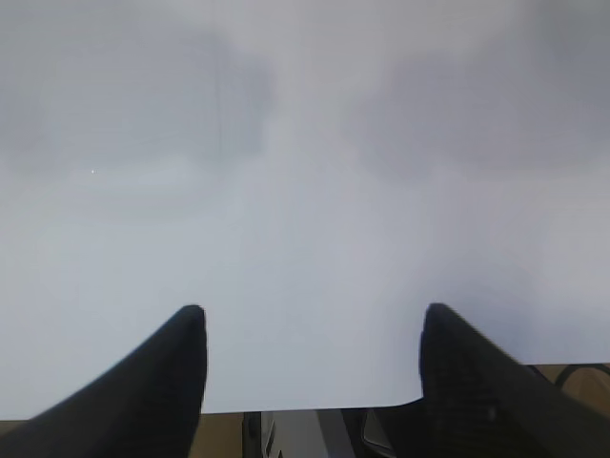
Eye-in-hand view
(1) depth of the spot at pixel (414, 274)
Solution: 25.1 cm
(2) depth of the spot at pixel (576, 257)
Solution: 26.1 cm
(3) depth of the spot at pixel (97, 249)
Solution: 22.8 cm
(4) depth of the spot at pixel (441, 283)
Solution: 25.4 cm
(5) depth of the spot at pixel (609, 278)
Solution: 26.7 cm
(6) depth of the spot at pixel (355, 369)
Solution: 25.7 cm
